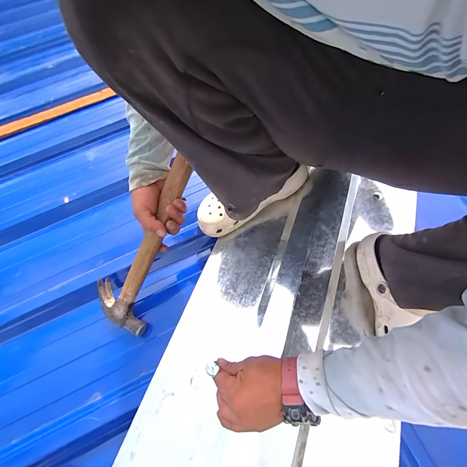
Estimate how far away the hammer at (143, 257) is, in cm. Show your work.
Edge pixels: (178, 152), (126, 330)
True size parallel to the image plane ~ 33.9 cm
Apparent size = sqrt((178 - 126)**2 + (330 - 152)**2) = 185 px
Focal length ~ 250 px
Depth = focal length * true size / apparent size = 250 * 33.9 / 185 = 45.8 cm
